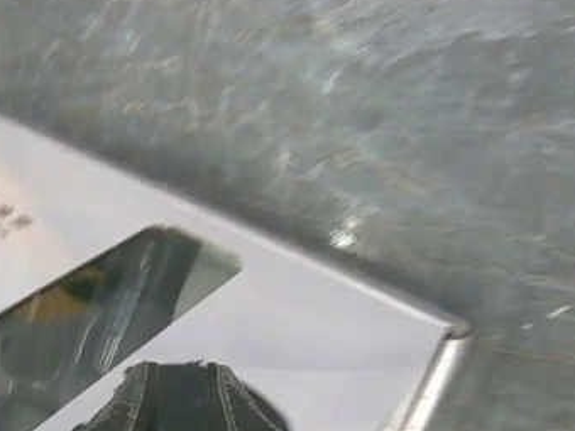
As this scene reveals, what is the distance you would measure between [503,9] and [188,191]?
165 millimetres

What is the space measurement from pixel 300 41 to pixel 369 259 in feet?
0.36

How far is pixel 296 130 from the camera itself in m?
0.33

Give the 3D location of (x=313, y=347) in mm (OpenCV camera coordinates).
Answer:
(9, 44, 222)

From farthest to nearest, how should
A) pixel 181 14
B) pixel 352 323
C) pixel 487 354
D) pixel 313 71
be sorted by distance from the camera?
1. pixel 181 14
2. pixel 313 71
3. pixel 487 354
4. pixel 352 323

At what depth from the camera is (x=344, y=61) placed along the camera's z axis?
0.32 metres

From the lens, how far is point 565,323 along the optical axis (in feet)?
0.92

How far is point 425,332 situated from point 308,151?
0.12m

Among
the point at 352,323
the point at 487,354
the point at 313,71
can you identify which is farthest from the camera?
the point at 313,71

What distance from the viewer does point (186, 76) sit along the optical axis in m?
0.35

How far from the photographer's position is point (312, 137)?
0.33m

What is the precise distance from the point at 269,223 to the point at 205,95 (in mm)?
77

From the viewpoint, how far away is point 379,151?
0.31 meters

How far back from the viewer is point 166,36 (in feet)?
1.18

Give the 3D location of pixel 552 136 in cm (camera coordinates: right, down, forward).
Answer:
(10.6, -3.1, 29.0)

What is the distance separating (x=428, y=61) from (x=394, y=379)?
15.5 centimetres

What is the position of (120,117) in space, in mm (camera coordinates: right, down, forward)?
(-93, -55, 367)

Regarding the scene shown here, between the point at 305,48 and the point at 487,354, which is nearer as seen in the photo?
the point at 487,354

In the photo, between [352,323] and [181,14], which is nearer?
[352,323]

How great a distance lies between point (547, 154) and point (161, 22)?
0.20 meters

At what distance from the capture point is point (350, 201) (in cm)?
31.7

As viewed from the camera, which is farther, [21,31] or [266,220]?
[21,31]

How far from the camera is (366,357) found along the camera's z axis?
0.22 m
